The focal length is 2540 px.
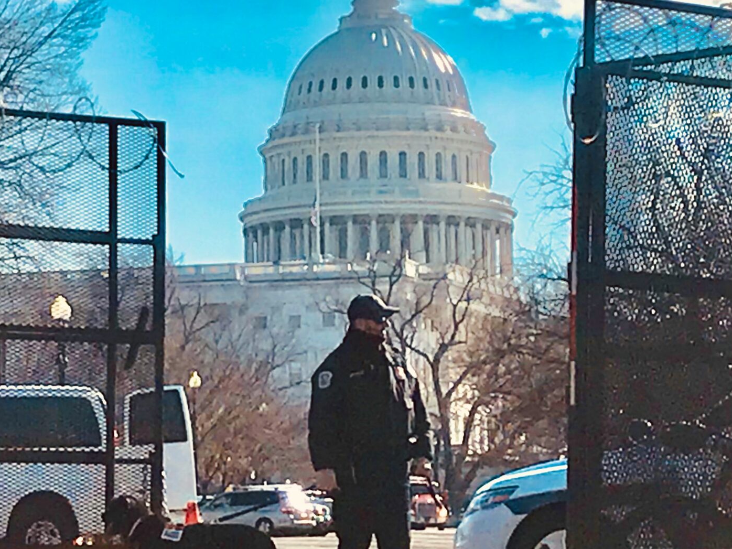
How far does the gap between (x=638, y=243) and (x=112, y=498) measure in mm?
4780

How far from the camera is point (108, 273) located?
14022 mm

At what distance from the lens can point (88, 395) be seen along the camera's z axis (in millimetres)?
14054

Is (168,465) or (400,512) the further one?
(168,465)

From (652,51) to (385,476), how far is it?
3314 mm

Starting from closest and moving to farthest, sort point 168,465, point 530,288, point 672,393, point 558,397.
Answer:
point 672,393, point 168,465, point 558,397, point 530,288

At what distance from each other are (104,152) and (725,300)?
17.1 feet

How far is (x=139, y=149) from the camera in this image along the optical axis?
1425cm

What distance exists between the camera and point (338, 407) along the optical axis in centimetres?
1246

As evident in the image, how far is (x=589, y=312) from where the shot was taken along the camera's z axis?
32.1ft

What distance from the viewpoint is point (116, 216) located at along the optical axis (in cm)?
1414

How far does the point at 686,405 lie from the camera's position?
9.73 metres

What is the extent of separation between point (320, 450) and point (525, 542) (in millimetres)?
2078

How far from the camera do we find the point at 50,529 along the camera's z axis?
13638mm

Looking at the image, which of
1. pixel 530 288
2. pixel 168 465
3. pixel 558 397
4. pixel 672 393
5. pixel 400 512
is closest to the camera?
pixel 672 393

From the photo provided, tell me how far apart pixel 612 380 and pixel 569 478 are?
0.41 metres

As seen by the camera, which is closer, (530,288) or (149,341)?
(149,341)

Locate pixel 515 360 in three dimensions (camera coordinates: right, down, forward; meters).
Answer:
(3.50, 2.02, 59.95)

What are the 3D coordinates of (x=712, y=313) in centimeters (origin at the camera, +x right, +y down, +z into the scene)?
(132, 15, 977)

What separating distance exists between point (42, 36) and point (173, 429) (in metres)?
6.69

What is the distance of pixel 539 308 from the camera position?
53182 mm

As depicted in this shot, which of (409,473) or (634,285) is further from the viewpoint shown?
(409,473)

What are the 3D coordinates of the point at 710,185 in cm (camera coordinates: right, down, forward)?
(132, -34, 982)
